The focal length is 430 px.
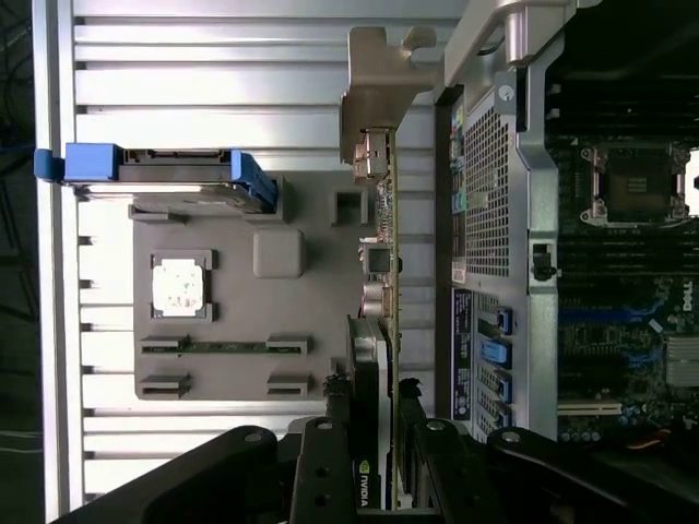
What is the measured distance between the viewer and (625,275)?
1.250 feet

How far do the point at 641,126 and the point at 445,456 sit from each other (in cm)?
40.8

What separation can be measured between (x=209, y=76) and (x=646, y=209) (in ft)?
1.35

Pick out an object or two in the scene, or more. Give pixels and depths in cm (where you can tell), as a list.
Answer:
- gpu [380, 273]
- memory stick [224, 346]: 37.8 cm

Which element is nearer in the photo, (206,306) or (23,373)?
(206,306)

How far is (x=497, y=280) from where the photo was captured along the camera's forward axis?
27.4cm

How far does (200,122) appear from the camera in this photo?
0.39 m

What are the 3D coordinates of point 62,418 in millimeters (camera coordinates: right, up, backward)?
(-270, -143, -401)

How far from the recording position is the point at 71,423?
39.9cm

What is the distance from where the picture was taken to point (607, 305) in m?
0.38

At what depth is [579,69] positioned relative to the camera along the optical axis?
1.201ft

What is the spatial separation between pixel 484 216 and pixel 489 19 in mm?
122

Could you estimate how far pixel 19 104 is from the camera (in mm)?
1249

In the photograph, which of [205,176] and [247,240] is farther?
[247,240]

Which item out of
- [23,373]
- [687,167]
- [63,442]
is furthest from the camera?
[23,373]

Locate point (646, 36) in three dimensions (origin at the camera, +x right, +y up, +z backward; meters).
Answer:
(0.210, 0.163, -0.300)

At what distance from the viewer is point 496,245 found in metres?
0.28

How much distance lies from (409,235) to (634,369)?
236 millimetres
